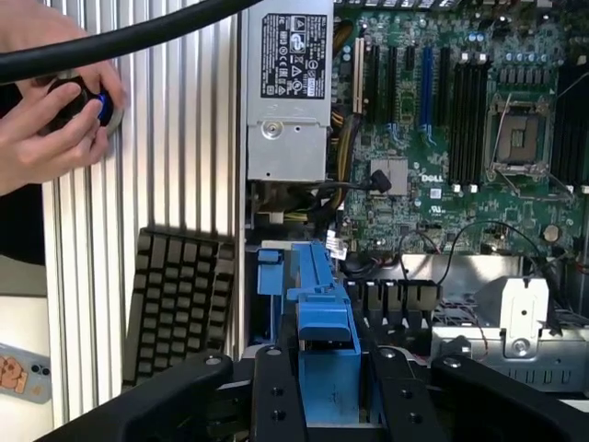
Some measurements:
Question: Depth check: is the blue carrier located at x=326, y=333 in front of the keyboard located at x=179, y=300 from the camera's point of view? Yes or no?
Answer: yes

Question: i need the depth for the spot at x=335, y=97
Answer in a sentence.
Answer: From the lens, the spot at x=335, y=97 is about 42.7 centimeters away.

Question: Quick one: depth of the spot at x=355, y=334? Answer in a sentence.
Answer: Along the camera's viewing axis, the spot at x=355, y=334 is 12.2 centimeters out.

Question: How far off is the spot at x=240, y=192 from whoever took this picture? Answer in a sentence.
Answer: The spot at x=240, y=192 has a depth from the camera of 28.9 centimeters.

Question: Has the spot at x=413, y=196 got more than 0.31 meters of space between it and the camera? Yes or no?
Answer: yes

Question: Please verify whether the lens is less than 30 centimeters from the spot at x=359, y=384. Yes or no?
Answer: yes

